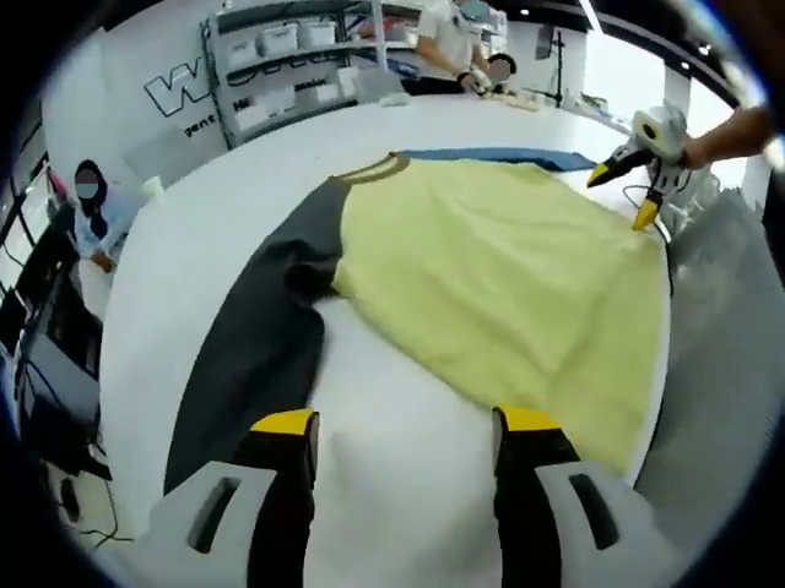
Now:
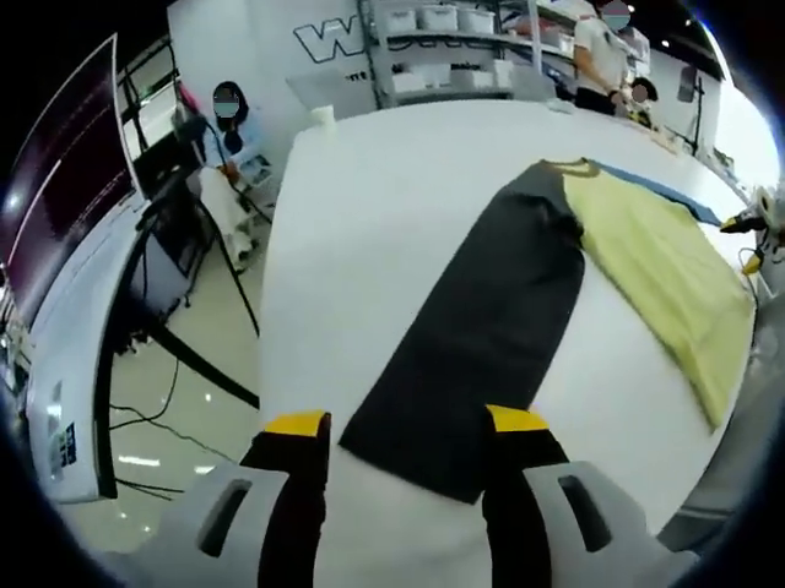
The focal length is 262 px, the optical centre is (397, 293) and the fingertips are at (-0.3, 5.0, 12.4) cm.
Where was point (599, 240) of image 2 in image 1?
[359, 275]
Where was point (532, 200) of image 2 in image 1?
[284, 249]
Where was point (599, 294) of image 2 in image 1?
[359, 358]
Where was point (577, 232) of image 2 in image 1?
[321, 280]
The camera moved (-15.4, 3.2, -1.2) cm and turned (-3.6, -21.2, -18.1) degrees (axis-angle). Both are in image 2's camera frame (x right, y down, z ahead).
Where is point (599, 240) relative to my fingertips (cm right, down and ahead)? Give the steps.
Match in image 1: (359, 275)
Lens distortion: too large to triangulate
Depth ≈ 21.2 cm
Right of the camera ≈ 21.4 cm
Down from the camera ≈ -5.6 cm
From the fingertips = (right, down, depth) - fingertips = (21.4, -5.6, 21.2) - (-0.3, 5.0, 12.4) = (21.7, -10.6, 8.8) cm
Between the fingers? no
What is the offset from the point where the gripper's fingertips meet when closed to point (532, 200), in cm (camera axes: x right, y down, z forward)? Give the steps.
Match in image 1: (284, 249)
Lens distortion: too large to triangulate
Depth ≈ 26.5 cm
Right of the camera ≈ 16.0 cm
Down from the camera ≈ -11.1 cm
From the fingertips = (right, down, depth) - fingertips = (16.0, -11.1, 26.5) - (-0.3, 5.0, 12.4) = (16.3, -16.1, 14.1) cm
Between the fingers? no
